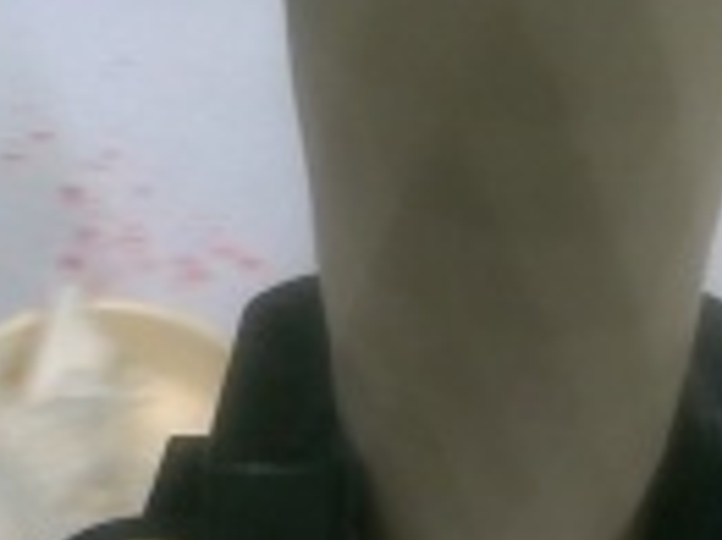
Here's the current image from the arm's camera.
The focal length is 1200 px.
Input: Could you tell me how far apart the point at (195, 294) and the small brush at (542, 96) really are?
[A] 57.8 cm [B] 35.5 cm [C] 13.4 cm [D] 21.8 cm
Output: [D] 21.8 cm
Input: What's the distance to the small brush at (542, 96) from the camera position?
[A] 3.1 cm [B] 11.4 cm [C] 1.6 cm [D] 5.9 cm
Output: [D] 5.9 cm
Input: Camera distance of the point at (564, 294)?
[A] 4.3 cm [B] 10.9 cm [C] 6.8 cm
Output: [C] 6.8 cm
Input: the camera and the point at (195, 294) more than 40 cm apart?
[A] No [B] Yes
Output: [A] No
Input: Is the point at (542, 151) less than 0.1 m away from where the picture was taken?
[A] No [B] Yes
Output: [B] Yes
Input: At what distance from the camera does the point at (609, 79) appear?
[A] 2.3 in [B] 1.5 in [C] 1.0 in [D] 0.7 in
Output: [A] 2.3 in
